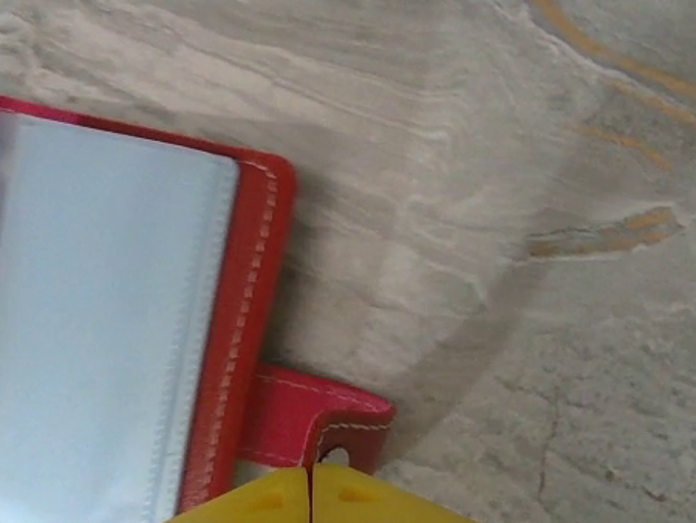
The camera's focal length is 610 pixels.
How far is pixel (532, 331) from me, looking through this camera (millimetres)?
112 mm

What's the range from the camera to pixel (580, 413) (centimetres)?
11.1 cm

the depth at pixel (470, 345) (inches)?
4.5 in

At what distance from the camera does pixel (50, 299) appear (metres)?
0.124 m

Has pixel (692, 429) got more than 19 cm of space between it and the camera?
no

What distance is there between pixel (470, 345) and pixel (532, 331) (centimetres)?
1.1 cm

